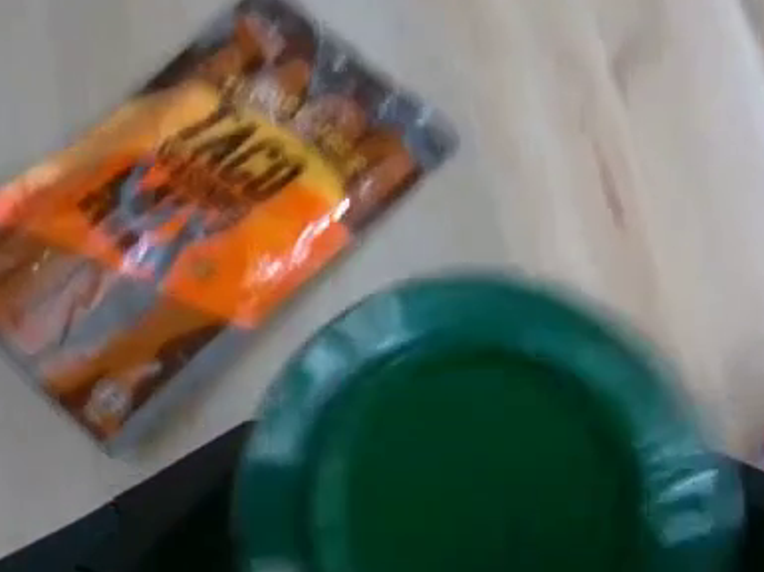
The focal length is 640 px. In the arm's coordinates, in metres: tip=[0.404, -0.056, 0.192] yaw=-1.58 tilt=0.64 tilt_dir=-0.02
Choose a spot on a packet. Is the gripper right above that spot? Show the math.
Packet: at (131, 255)
Spot straight below the gripper: (407, 494)
Gap right in the picture ≈ -0.073 m
Gap up in the picture ≈ 0.051 m
Picture right, in the arm's axes = (cos(yaw), sin(yaw)) = (cos(-1.58), sin(-1.58)) = (-0.009, -1.000)
Picture up, in the arm's axes = (-sin(yaw), cos(yaw)) = (1.000, -0.009)
Move = gap right × picture right + gap up × picture up = -0.073 × (-0.009, -1.000) + 0.051 × (1.000, -0.009) = (0.052, 0.073) m
Goal = tip + move = (0.404, -0.056) + (0.052, 0.073) = (0.456, 0.017) m
Length of the move = √(0.052² + 0.073²) = 0.090 m
Lined up (within 0.02 m)? 0.090 ≥ 0.02, so no
